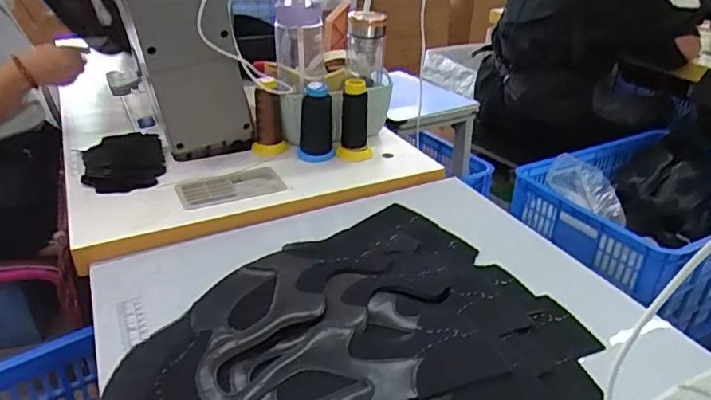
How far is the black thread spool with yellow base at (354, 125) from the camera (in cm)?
82.9
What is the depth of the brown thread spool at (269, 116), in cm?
85.2
